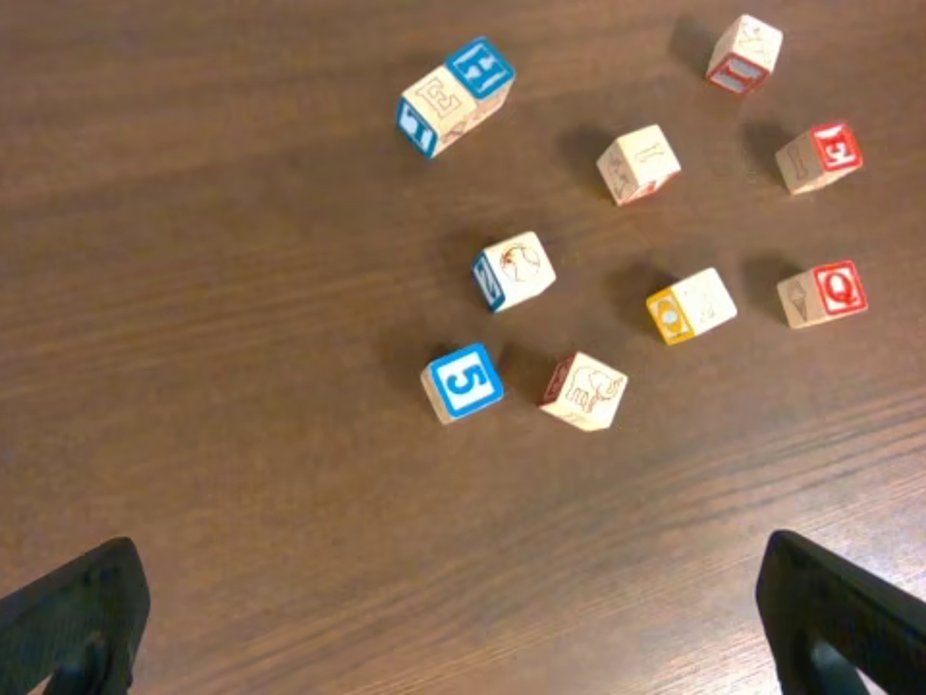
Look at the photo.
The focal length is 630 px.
Before grasping the light-wood block near (637, 165), what lateral and vertical alignment move is needed?
102 millimeters right; 9 millimeters up.
How far across, left or right, is the elephant cube near (585, 387) from the jaws?
65 millimeters right.
